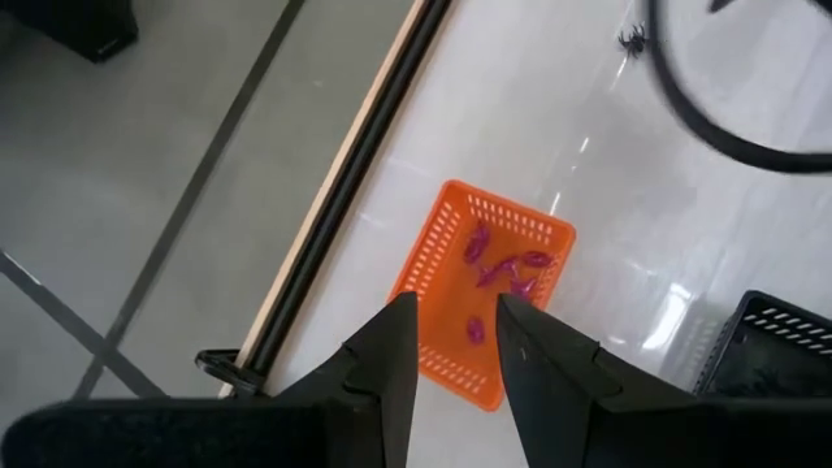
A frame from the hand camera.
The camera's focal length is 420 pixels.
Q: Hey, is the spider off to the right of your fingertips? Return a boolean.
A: true
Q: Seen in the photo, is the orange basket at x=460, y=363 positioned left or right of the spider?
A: left
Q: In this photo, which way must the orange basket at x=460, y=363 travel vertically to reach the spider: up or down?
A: up
